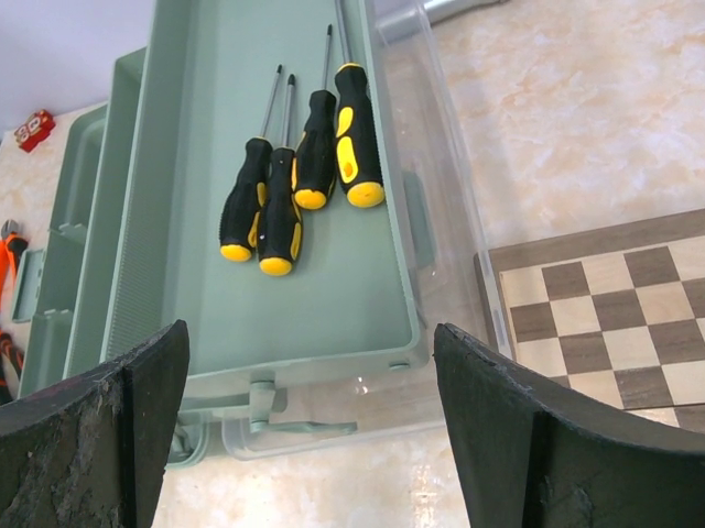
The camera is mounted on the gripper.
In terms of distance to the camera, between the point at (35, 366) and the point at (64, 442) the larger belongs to the point at (35, 366).
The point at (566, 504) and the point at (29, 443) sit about 79 millimeters from each other.
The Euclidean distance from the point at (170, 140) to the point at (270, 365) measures 207 millimeters.
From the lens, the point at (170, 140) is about 338 millimeters away.
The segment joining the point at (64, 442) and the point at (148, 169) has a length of 269 millimeters.
